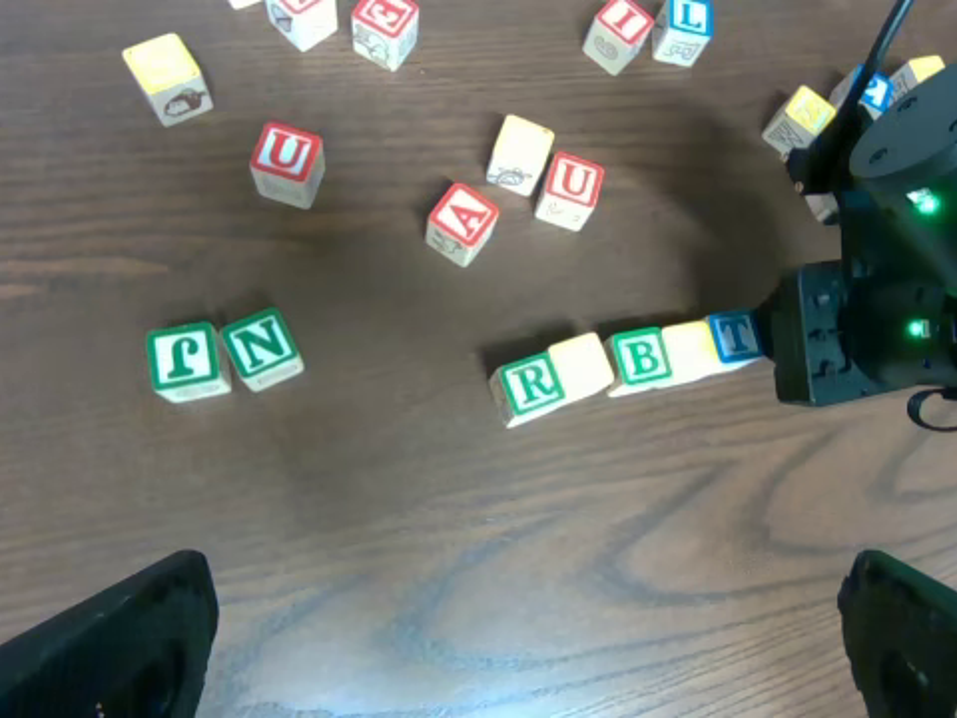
The breadth of the yellow block @ (162, 62) is about 3.0 centimetres.
A gripper closing on the green-lettered block @ (268, 361) needs an opening of about 2.9 centimetres.
